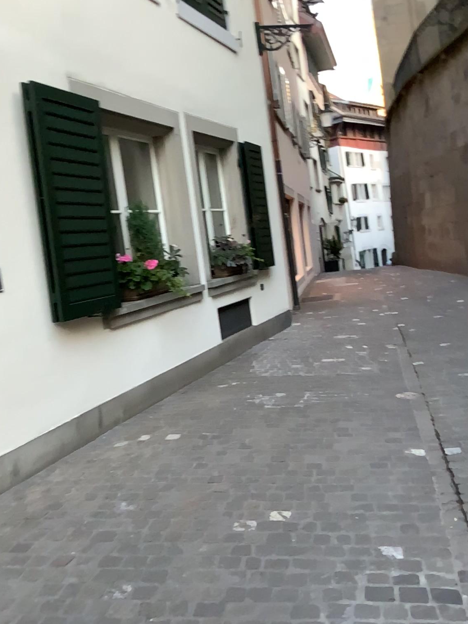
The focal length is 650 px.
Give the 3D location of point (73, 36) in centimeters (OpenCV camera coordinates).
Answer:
(-118, -203, 480)

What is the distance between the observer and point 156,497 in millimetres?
3409

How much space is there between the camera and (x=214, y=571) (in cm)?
265

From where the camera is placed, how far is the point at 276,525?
9.86 ft

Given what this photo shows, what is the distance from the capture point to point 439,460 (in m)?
3.60

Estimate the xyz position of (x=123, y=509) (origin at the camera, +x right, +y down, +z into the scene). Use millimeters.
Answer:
(-561, 1001, 3284)

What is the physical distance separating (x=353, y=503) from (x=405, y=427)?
3.89 ft

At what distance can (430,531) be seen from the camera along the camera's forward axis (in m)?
2.83

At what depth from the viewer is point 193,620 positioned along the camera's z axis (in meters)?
2.32

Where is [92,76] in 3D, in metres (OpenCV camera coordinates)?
(-1.08, -1.79, 4.96)

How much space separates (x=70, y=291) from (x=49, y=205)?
601 mm

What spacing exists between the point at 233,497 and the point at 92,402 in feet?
5.63

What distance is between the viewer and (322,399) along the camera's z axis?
4964 mm

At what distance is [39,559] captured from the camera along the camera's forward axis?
9.33 feet

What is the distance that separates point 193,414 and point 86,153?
2045mm

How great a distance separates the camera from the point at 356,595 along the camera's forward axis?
2.40 metres
